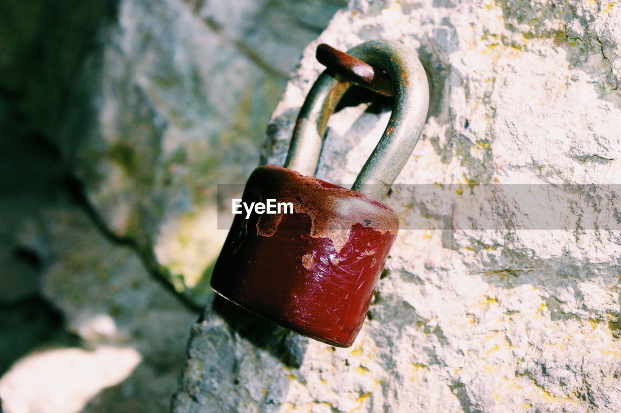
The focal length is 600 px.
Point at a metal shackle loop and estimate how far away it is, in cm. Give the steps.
Location: (394, 131)
Opposite edges: (313, 173), (419, 61)
Apparent size = sqrt((419 - 313)^2 + (173 - 61)^2) = 154 px
Real size: about 4.0 cm
Depth = focal length * real size / apparent size = 600 * 4.0 / 154 = 15.6 cm
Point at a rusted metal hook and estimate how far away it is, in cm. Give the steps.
Location: (354, 69)
Opposite edges: (317, 50), (392, 90)
Apparent size = sqrt((392 - 317)^2 + (90 - 50)^2) = 85 px
Real size: about 2.2 cm
Depth = focal length * real size / apparent size = 600 * 2.2 / 85 = 15.5 cm
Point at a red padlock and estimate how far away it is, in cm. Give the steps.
Location: (325, 217)
Opposite edges: (275, 321), (402, 45)
Apparent size = sqrt((402 - 275)^2 + (321 - 45)^2) = 304 px
Real size: about 7.4 cm
Depth = focal length * real size / apparent size = 600 * 7.4 / 304 = 14.6 cm
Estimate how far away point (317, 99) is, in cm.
16.5
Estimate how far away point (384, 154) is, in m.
0.15
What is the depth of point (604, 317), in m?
0.16
